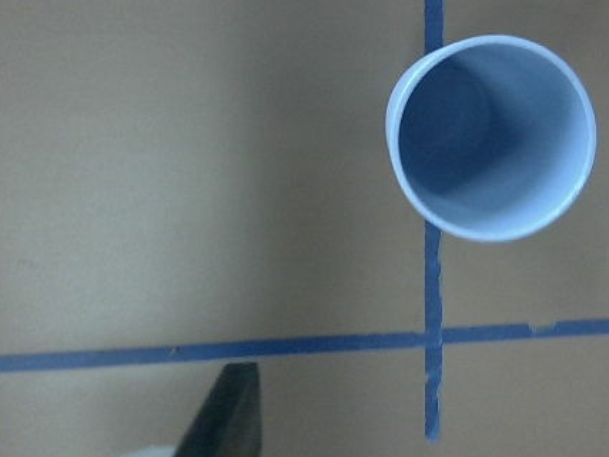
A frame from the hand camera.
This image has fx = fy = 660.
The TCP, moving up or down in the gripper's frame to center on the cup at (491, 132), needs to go 3.8 cm up.
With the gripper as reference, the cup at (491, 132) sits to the right.
